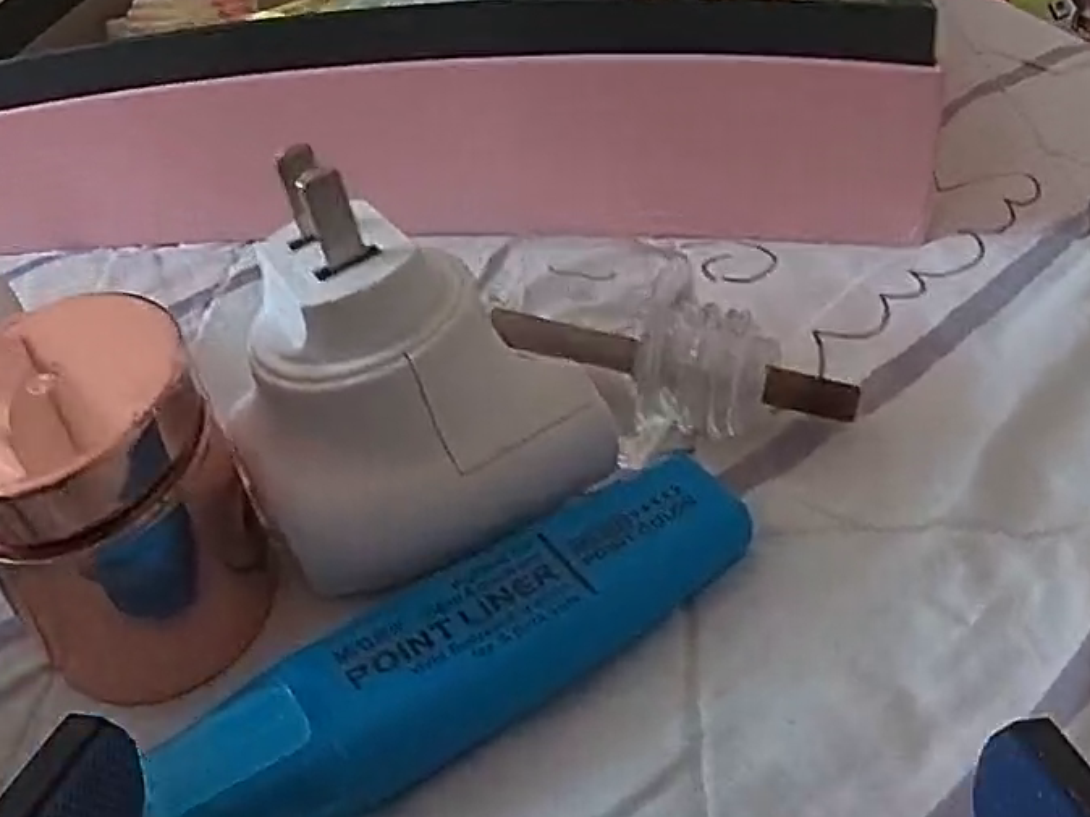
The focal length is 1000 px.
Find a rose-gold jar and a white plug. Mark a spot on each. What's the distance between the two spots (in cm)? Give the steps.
Rose-gold jar: at (70, 444), depth ≈ 12.4 cm
White plug: at (393, 429), depth ≈ 14.4 cm
Gap in the image plane ≈ 4.2 cm
Depth gap = 14.4 - 12.4 = 2.0 cm
Straight-line distance = √(gap in the image plane² + depth gap²) = √(4.2² + 2.0²) = 4.7 cm
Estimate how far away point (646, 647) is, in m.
0.15
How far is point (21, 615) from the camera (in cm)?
14.1
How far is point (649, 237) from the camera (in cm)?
23.4
